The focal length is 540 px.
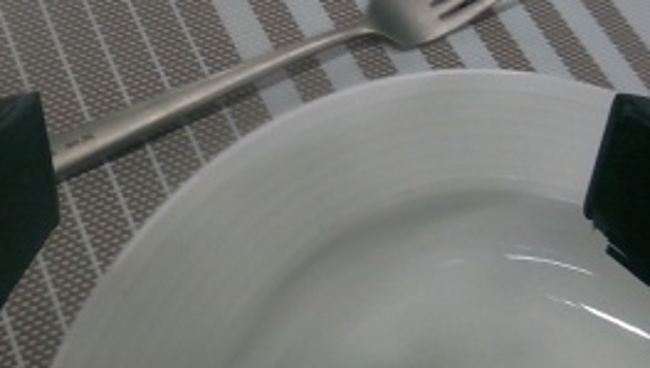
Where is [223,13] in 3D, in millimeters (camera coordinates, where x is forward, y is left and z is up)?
(173, 34, 56)

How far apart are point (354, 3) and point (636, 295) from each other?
0.121m

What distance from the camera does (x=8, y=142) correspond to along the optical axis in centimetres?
7.1

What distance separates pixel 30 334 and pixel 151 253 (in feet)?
0.172

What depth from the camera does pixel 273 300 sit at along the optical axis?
0.396 feet

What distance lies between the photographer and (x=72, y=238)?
0.143 metres

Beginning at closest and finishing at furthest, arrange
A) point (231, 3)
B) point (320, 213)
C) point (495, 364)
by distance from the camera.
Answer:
point (320, 213), point (495, 364), point (231, 3)

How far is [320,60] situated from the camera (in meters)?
0.174

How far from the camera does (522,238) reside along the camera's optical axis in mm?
146

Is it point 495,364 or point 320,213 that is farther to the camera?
point 495,364

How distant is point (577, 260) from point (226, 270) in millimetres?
95

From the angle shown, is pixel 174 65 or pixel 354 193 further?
pixel 174 65

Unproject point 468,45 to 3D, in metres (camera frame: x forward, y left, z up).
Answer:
(0.185, -0.049, 0.047)

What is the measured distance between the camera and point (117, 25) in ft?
0.541

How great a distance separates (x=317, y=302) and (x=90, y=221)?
0.067m

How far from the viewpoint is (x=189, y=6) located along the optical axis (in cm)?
17.1

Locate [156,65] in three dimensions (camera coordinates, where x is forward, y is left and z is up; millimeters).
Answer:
(163, 53, 37)

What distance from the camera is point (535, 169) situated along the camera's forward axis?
0.457 feet

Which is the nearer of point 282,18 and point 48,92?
point 48,92

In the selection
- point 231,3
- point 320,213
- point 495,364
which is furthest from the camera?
point 231,3

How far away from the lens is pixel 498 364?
145 millimetres

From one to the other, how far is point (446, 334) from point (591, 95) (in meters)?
0.072
